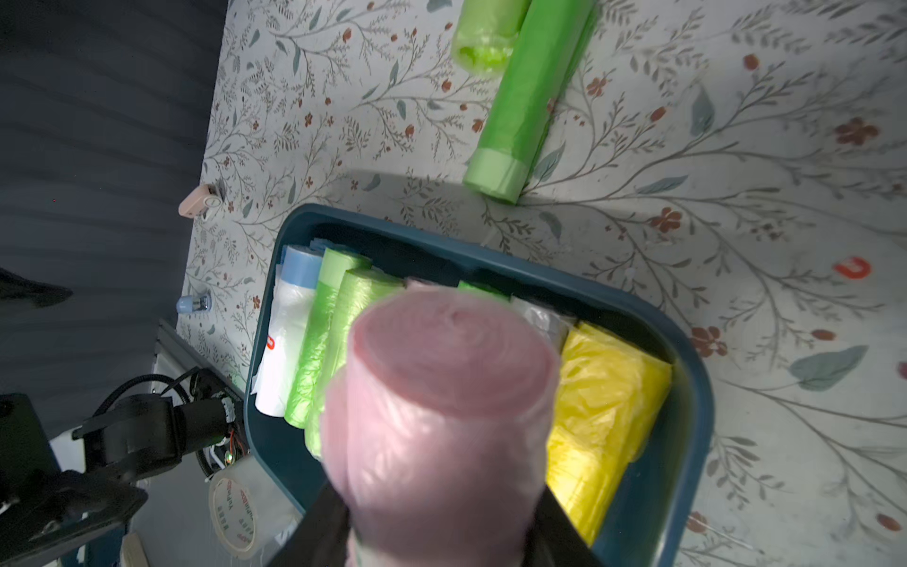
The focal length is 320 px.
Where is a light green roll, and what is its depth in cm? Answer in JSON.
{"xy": [489, 22], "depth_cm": 23.2}
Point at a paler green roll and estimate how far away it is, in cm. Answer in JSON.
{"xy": [338, 262], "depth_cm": 26.1}
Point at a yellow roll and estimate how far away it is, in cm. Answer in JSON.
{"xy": [615, 382], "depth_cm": 17.8}
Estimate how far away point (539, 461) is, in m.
0.062
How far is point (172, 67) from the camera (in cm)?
57.5
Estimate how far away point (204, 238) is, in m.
0.552
